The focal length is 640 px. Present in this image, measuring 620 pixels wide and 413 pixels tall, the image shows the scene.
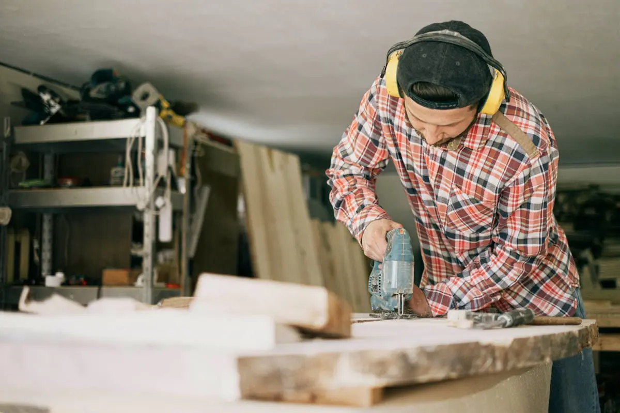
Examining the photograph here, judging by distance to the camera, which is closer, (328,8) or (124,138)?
(328,8)

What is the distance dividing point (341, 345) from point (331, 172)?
1367 mm

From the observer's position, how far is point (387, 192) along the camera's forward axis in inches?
368

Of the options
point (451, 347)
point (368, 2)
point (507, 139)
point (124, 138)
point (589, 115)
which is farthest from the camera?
point (589, 115)

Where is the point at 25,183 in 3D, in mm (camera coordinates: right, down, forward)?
(-1837, -152, 4113)

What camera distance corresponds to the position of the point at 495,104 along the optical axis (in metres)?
1.60

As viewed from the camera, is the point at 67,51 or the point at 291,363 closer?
the point at 291,363

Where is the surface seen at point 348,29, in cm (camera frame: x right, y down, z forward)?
(22, -101, 364)

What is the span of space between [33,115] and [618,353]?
19.7 feet

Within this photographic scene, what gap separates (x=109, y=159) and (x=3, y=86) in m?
0.84

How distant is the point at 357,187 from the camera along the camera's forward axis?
212 centimetres

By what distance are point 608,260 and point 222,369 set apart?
8067 mm

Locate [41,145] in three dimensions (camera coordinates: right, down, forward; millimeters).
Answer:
(-1795, -406, 4266)

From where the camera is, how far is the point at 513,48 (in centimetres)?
389

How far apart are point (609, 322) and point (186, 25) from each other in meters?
3.62

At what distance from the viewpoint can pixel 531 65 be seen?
14.0 ft

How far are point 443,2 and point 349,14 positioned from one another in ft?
1.64

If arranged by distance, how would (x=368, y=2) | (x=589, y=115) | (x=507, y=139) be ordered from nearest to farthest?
1. (x=507, y=139)
2. (x=368, y=2)
3. (x=589, y=115)

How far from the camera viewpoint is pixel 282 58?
420 centimetres

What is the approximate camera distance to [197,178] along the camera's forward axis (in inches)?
209

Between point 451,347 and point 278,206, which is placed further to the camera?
point 278,206

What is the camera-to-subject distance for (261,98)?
525 centimetres

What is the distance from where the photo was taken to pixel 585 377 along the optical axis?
196 cm
